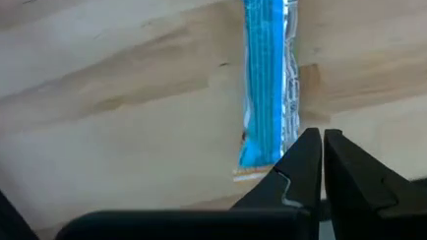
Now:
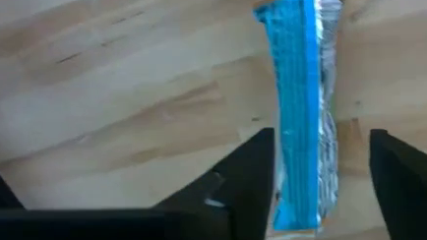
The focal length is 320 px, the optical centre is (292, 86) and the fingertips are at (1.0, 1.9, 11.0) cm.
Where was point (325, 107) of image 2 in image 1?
[288, 45]
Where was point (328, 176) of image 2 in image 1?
[290, 114]
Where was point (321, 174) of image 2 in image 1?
[284, 113]
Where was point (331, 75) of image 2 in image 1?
[294, 18]
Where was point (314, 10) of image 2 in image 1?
out of view
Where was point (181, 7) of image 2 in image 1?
out of view
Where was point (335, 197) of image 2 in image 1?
[296, 134]
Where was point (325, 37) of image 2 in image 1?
out of view
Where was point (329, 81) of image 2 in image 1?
[292, 23]
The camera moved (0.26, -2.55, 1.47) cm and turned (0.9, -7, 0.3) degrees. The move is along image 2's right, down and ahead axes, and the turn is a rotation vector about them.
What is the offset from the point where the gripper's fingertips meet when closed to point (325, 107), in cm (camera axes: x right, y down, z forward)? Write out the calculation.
In image 1: (288, 45)
Lens distortion: small
Without the rotation = (288, 45) rotated by (-0.9, 7, -0.3) degrees = (327, 50)
Shift in y = 50 - 107 = -57 px
Pixels from centre = 50 - 86 = -36 px
Depth = (focal length × move down - pixels from centre × move ahead) / shift = (320 × (-2.55) - (-36) × 1.47) / (-57) = (-816 - (-52.92)) / (-57) = -763.08 / (-57) = 13.4 cm
Right of the camera = (x - centre x) × depth / focal length = (325 - 292) × 13.4 / 320 = 1.4 cm
Down from the camera = (y - centre y) × depth / focal length = (107 - 86) × 13.4 / 320 = 0.9 cm
Offset = (right, down, depth) - fingertips = (1.4, 0.9, 13.4) - (1.0, 1.9, 11.0) = (0.4, -1.0, 2.4) cm
Between the fingers? no
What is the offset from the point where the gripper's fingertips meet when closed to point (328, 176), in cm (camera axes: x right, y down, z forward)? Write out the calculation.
In image 1: (290, 114)
Lens distortion: small
Without the rotation = (290, 114) rotated by (-0.9, 7, -0.3) degrees = (329, 119)
Shift in y = 119 - 176 = -57 px
Pixels from centre = 119 - 86 = 33 px
Depth = (focal length × move down - pixels from centre × move ahead) / shift = (320 × (-2.55) - 33 × 1.47) / (-57) = (-816 - 48.51) / (-57) = -864.51 / (-57) = 15.2 cm
Right of the camera = (x - centre x) × depth / focal length = (328 - 292) × 15.2 / 320 = 1.7 cm
Down from the camera = (y - centre y) × depth / focal length = (176 - 86) × 15.2 / 320 = 4.3 cm
Offset = (right, down, depth) - fingertips = (1.7, 4.3, 15.2) - (1.0, 1.9, 11.0) = (0.7, 2.4, 4.2) cm
Between the fingers? no
